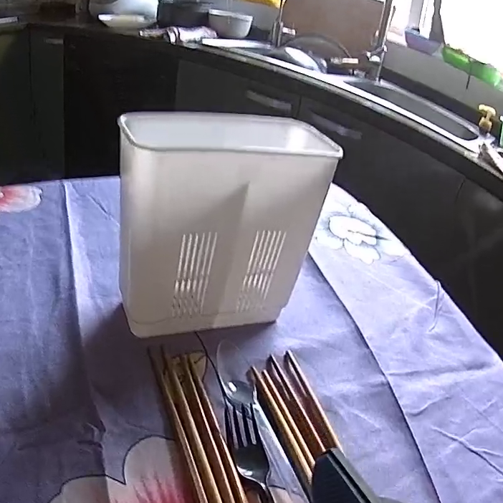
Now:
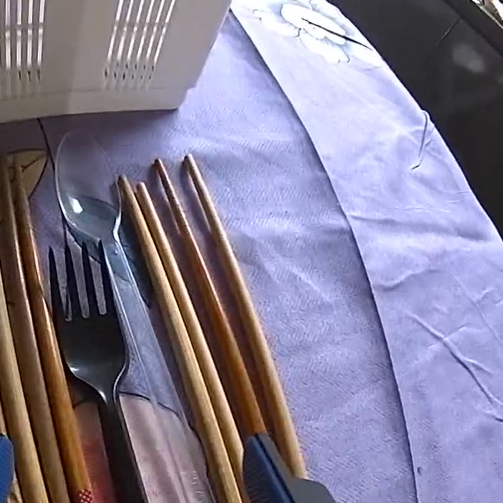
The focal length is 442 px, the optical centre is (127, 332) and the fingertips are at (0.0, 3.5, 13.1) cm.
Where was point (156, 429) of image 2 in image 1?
out of view
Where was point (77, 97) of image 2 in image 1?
[220, 317]
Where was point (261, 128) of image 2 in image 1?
[327, 326]
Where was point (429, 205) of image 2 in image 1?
[443, 353]
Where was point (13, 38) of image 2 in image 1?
[192, 284]
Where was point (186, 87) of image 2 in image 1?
[281, 307]
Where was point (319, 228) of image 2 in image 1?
[368, 385]
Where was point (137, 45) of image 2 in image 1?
[256, 285]
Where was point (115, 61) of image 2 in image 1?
[244, 295]
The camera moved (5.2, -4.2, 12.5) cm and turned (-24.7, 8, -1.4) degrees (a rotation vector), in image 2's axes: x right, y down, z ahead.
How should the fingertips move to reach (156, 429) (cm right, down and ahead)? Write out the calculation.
Same point in image 1: out of view, so can't triangulate
Depth by eye ≈ 15.8 cm
Right of the camera = (x − centre x) × depth / focal length = (156 − 127) × 15.8 / 442 = 1.0 cm
Down from the camera = (y − centre y) × depth / focal length = (429 − 332) × 15.8 / 442 = 3.5 cm
From the fingertips = (right, down, depth) − fingertips = (1.0, 3.5, 15.8) − (0.0, 3.5, 13.1) = (1.0, 0.0, 2.7) cm
Between the fingers? no
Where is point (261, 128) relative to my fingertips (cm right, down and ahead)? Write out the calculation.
Same point in image 1: (327, 326)
Lens distortion: too large to triangulate
Depth by eye ≈ 22.2 cm
Right of the camera ≈ 7.6 cm
Down from the camera ≈ -11.5 cm
From the fingertips = (right, down, depth) − fingertips = (7.6, -11.5, 22.2) − (0.0, 3.5, 13.1) = (7.6, -15.0, 9.1) cm
Between the fingers? no
